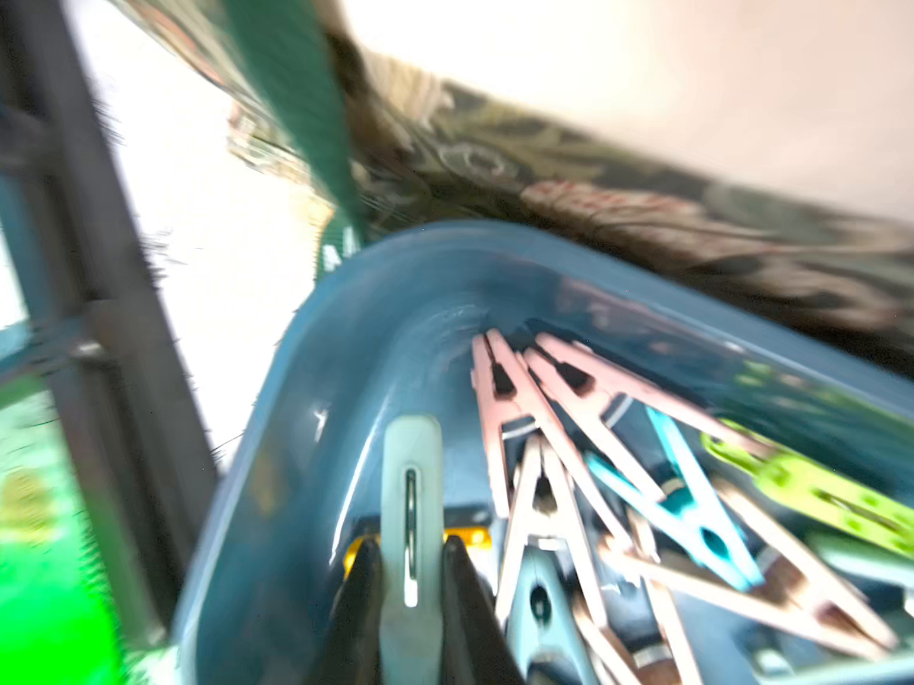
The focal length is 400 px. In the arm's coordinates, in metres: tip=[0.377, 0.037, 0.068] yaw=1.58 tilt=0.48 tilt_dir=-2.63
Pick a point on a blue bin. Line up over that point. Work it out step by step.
Blue bin: at (384, 378)
Spot straight below the gripper: (410, 560)
Error right in the image: about -0.024 m
Error up in the image: about 0.032 m
Image right, in the arm's axes = (cos(yaw), sin(yaw)) = (cos(1.58), sin(1.58)) = (-0.009, 1.000)
Image up, in the arm's axes = (-sin(yaw), cos(yaw)) = (-1.000, -0.009)
Move = error right * image right + error up * image up = -0.024 * (-0.009, 1.000) + 0.032 * (-1.000, -0.009) = (-0.032, -0.024) m
Goal = tip + move = (0.377, 0.037) + (-0.032, -0.024) = (0.345, 0.013) m
Distance to move = sqrt((-0.032)^2 + (-0.024)^2) = 0.040 m
Lined up before the move (within 0.02 m)? 0.040 >= 0.02, so no
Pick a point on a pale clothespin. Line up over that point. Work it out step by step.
Pale clothespin: at (526, 403)
Spot straight below the gripper: (410, 560)
Error right in the image: about 0.027 m
Error up in the image: about 0.029 m
Image right, in the arm's axes = (cos(yaw), sin(yaw)) = (cos(1.58), sin(1.58)) = (-0.009, 1.000)
Image up, in the arm's axes = (-sin(yaw), cos(yaw)) = (-1.000, -0.009)
Move = error right * image right + error up * image up = 0.027 * (-0.009, 1.000) + 0.029 * (-1.000, -0.009) = (-0.029, 0.027) m
Goal = tip + move = (0.377, 0.037) + (-0.029, 0.027) = (0.348, 0.064) m
Distance to move = sqrt((-0.029)^2 + 0.027^2) = 0.040 m
Lined up before the move (within 0.02 m)? 0.040 >= 0.02, so no
